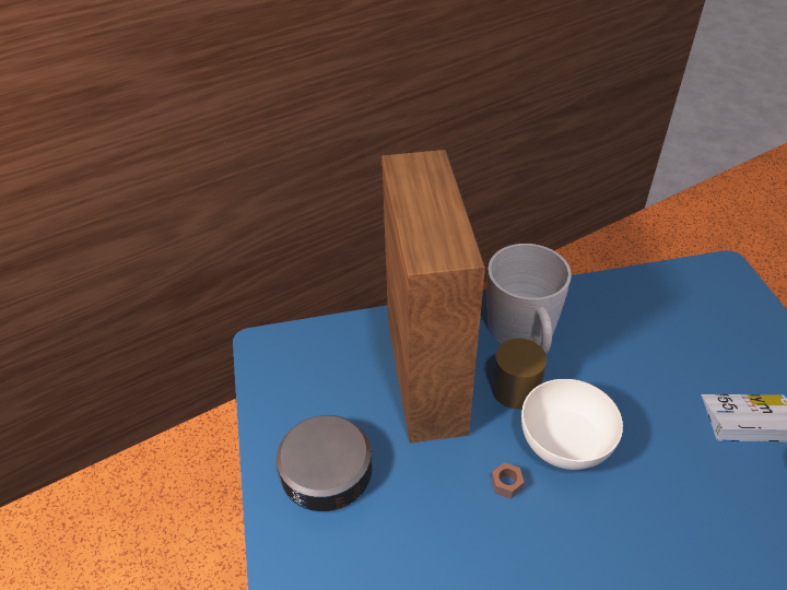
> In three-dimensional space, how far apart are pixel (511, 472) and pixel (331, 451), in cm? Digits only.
16
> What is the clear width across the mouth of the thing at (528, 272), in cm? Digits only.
8
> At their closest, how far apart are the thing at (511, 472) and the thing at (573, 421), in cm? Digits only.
2
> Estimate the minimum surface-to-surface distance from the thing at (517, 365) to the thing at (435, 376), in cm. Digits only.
3
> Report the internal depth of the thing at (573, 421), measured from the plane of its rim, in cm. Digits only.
3
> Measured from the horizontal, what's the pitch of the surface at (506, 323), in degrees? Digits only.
85
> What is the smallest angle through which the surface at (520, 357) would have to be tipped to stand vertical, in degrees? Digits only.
90
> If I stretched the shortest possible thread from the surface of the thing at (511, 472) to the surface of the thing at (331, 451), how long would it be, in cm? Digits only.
11
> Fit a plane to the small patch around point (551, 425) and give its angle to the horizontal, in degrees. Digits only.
0
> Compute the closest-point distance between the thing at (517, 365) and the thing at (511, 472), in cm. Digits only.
7
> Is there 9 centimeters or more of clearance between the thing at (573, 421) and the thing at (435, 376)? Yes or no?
No.
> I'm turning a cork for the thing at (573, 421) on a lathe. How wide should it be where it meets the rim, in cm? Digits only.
9
